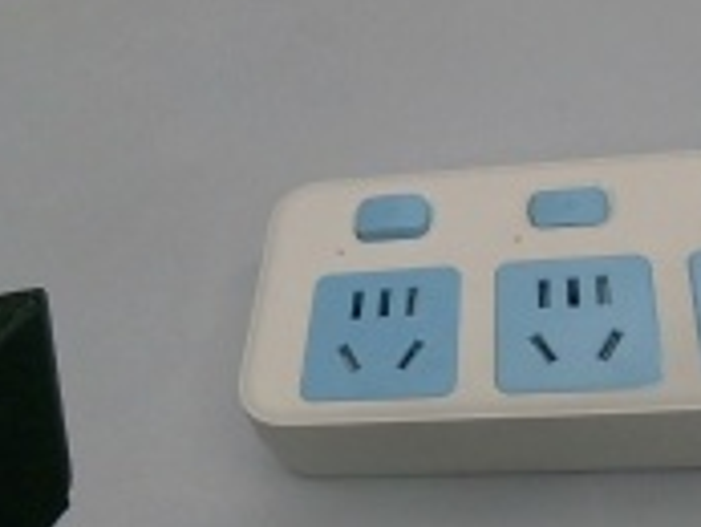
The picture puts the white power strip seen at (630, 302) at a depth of 7.3 in.
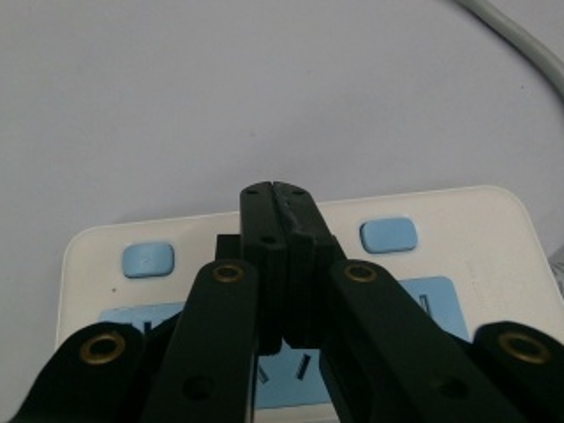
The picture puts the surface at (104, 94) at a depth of 7.7 in.
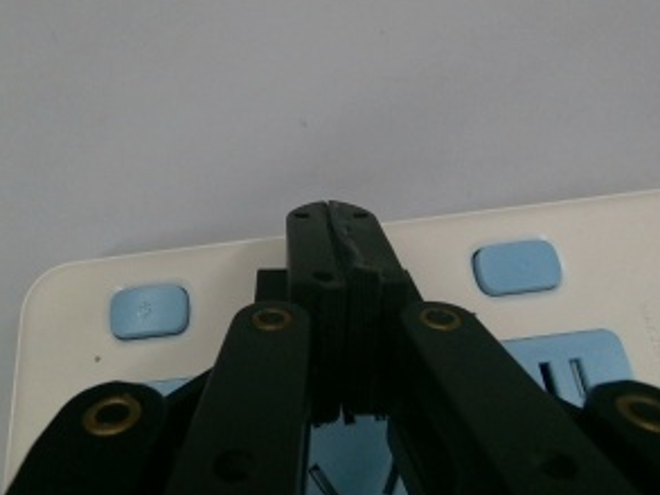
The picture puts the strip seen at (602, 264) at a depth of 4.5 in.
